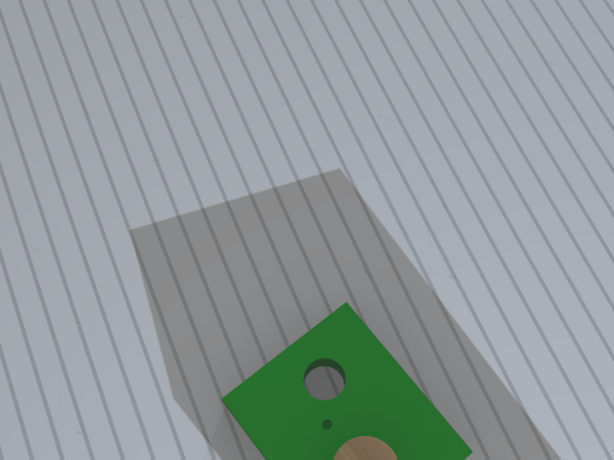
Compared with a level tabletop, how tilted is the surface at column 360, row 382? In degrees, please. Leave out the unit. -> 0
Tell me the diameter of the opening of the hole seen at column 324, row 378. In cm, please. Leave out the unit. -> 1.9
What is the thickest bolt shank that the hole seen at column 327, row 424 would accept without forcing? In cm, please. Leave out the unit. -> 0.4
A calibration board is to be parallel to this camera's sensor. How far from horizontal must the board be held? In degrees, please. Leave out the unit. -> 21
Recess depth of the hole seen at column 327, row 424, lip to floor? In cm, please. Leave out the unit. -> 0.4
